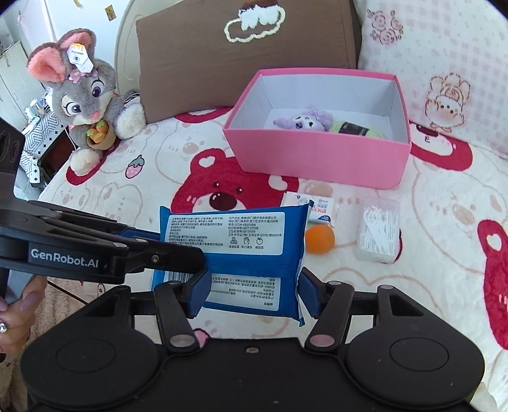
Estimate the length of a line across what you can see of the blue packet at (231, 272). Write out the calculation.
Physical size ≈ 6.2 cm
Edges: (228, 311), (236, 210)
Size in the image = √((236 - 228)² + (311 - 210)²) = 101 px
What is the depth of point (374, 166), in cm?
29.5
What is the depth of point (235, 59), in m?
0.428
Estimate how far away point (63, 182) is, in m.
0.602
